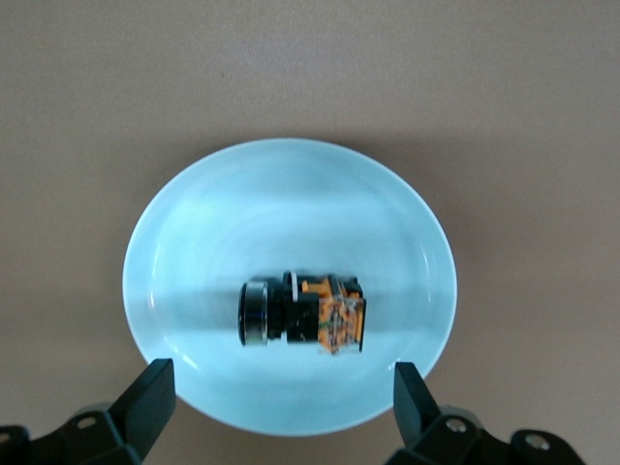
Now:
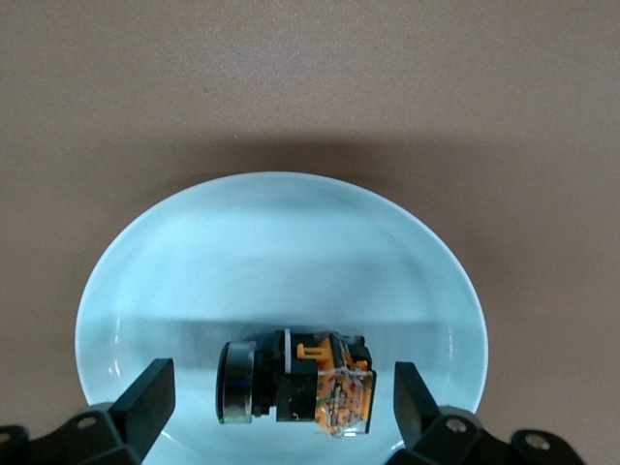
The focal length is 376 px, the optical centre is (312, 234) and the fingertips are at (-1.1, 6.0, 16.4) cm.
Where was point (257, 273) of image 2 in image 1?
[268, 226]
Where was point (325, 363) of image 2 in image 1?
[325, 295]
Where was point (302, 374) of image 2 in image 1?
[306, 301]
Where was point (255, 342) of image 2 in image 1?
[267, 282]
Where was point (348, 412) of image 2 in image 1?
[344, 334]
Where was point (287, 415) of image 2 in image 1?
[295, 336]
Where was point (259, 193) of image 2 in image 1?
[268, 158]
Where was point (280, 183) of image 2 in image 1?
[288, 149]
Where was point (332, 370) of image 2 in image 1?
[331, 298]
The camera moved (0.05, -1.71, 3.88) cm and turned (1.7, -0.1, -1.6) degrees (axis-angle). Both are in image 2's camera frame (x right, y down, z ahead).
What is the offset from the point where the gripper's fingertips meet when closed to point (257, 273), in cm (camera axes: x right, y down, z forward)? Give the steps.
Same point in image 1: (268, 226)
Lens distortion: small
Corrected for the turn = (268, 226) rotated by (-1.7, 0.1, 1.6) degrees = (269, 236)
Parallax in y = 236 - 273 = -37 px
Pixels from centre = 236 - 234 = 2 px
Depth = (focal length × move down - pixels from centre × move ahead) / parallax = (376 × (-1.71) - 2 × 3.88) / (-37) = (-642.96 - 7.76) / (-37) = -650.72 / (-37) = 17.6 cm
Right of the camera = (x - centre x) × depth / focal length = (257 - 312) × 17.6 / 376 = -2.6 cm
Down from the camera = (y - centre y) × depth / focal length = (273 - 234) × 17.6 / 376 = 1.8 cm
Offset = (right, down, depth) - fingertips = (-2.6, 1.8, 17.6) - (-1.1, 6.0, 16.4) = (-1.5, -4.2, 1.2) cm
If I closed now, would that point be between the fingertips? no
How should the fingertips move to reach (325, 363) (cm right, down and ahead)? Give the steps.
Same point in image 1: (325, 295)
Lens distortion: small
Corrected for the turn = (325, 295) rotated by (-1.7, 0.1, 1.6) degrees = (324, 307)
Parallax in y = 307 - 363 = -56 px
Pixels from centre = 307 - 234 = 73 px
Depth = (focal length × move down - pixels from centre × move ahead) / parallax = (376 × (-1.71) - 73 × 3.88) / (-56) = (-642.96 - 283.24) / (-56) = -926.2 / (-56) = 16.5 cm
Right of the camera = (x - centre x) × depth / focal length = (325 - 312) × 16.5 / 376 = 0.6 cm
Down from the camera = (y - centre y) × depth / focal length = (363 - 234) × 16.5 / 376 = 5.7 cm
Offset = (right, down, depth) - fingertips = (0.6, 5.7, 16.5) - (-1.1, 6.0, 16.4) = (1.7, -0.3, 0.1) cm
If I closed now, would that point be between the fingertips? yes
